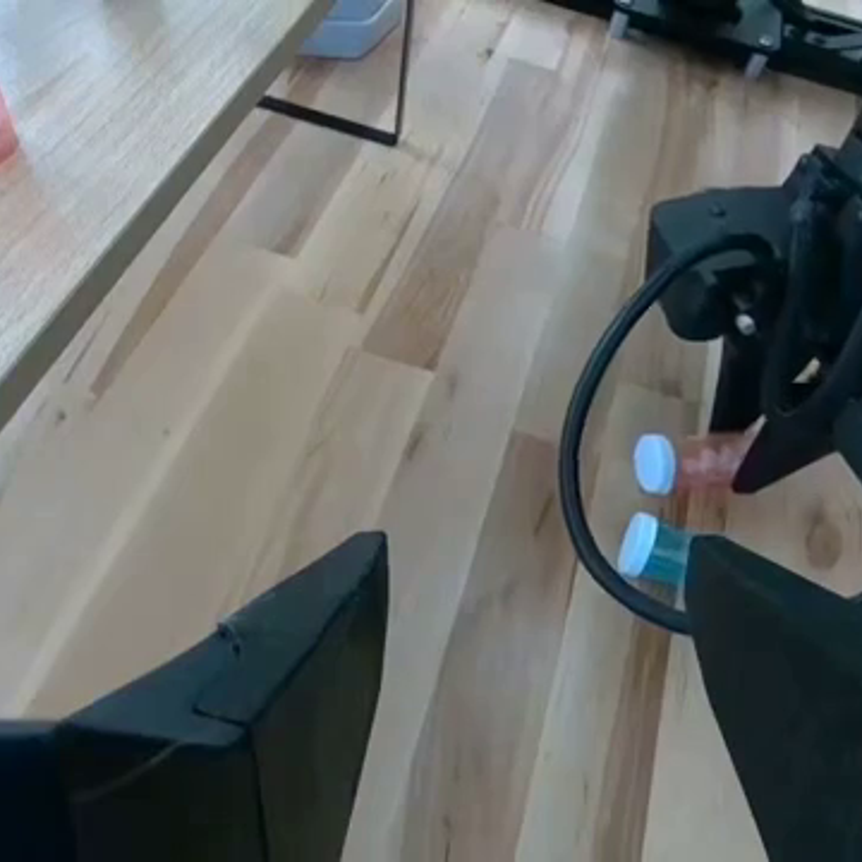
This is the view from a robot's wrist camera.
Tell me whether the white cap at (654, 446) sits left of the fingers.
nope

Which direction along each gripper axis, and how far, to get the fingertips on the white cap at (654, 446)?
right: 6.6 cm; down: 6.7 cm; forward: 22.8 cm

